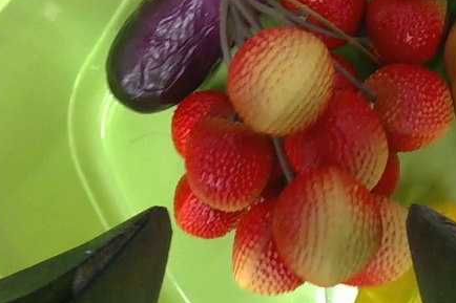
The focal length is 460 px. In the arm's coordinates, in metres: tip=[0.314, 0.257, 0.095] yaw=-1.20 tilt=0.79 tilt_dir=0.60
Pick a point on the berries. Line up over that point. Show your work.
Berries: pixel (313, 145)
Going straight down, the gripper lands at: (287, 216)
Gap right in the picture ≈ 0.006 m
Gap up in the picture ≈ 0.023 m
Picture right, in the arm's axes = (cos(yaw), sin(yaw)) = (cos(-1.20), sin(-1.20)) = (0.362, -0.932)
Picture up, in the arm's axes = (-sin(yaw), cos(yaw)) = (0.932, 0.362)
Move = gap right · picture right + gap up · picture up = 0.006 · (0.362, -0.932) + 0.023 · (0.932, 0.362) = (0.024, 0.003) m
Goal = tip + move = (0.314, 0.257) + (0.024, 0.003) = (0.338, 0.260) m
Length of the move = √(0.024² + 0.003²) = 0.024 m
Already lined up (within 0.02 m)? 0.024 ≥ 0.02, so no
